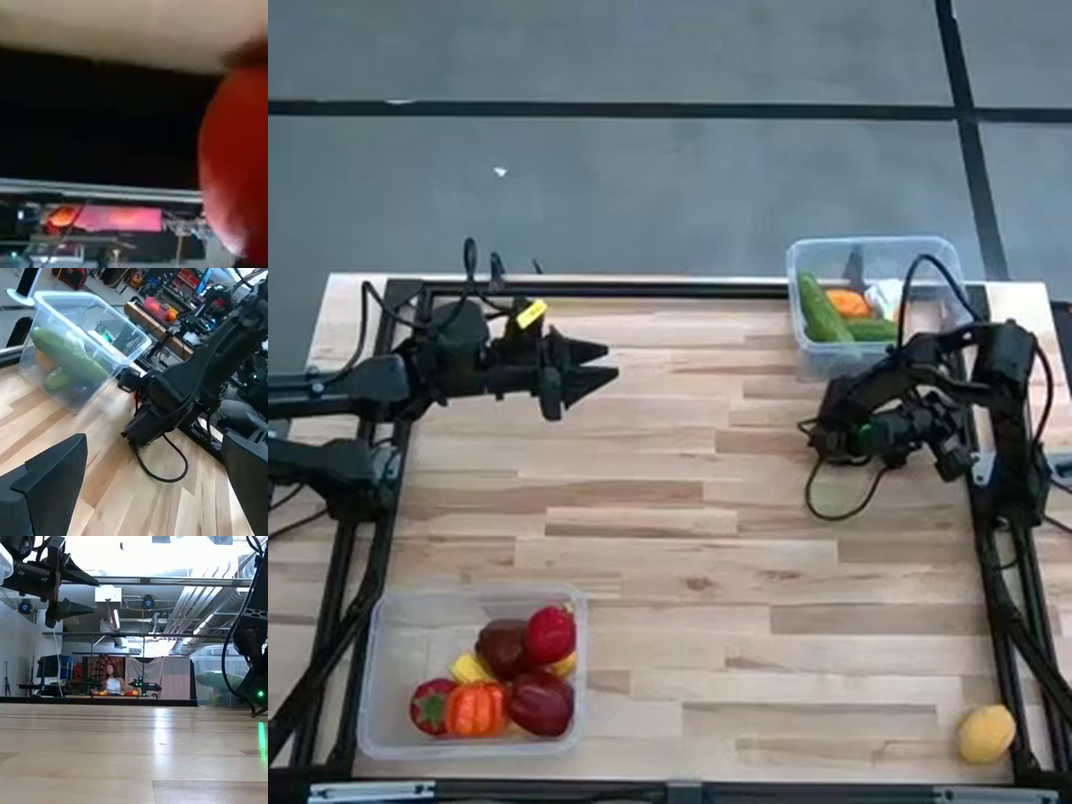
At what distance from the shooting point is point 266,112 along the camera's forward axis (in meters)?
0.083

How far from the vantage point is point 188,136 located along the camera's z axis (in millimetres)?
113

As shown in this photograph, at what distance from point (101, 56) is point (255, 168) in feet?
0.099

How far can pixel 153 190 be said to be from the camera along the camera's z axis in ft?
0.373

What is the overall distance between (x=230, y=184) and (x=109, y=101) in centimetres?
3.1

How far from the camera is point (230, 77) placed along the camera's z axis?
0.301ft

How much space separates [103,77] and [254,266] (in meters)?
0.041

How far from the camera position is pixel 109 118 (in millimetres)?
109

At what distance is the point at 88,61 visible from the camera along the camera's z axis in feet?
0.327

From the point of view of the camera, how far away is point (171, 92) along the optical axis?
0.354 ft

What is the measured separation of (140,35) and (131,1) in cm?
1.4

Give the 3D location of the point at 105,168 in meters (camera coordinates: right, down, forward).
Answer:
(-0.005, 0.006, 0.109)

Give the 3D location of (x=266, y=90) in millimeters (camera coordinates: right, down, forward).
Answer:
(19, -6, 84)

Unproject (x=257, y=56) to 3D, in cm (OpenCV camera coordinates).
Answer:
(1.8, -1.1, 8.5)

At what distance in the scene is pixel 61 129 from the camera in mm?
107

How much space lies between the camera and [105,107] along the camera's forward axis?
0.354 feet
